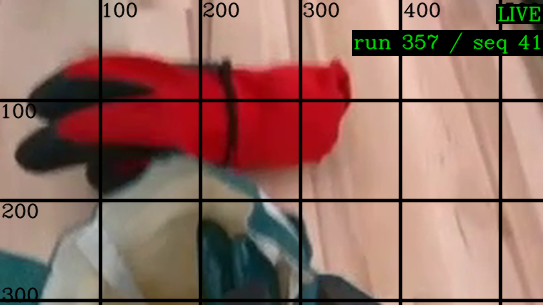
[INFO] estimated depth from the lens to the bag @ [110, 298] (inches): 8.8
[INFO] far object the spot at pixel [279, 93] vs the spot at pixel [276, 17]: spot at pixel [276, 17]
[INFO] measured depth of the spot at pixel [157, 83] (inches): 13.0
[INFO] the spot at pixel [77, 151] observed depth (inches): 12.1
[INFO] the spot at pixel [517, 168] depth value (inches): 15.7
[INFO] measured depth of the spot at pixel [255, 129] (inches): 13.7
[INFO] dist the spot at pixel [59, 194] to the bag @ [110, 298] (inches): 6.1
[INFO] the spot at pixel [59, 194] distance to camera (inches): 14.2
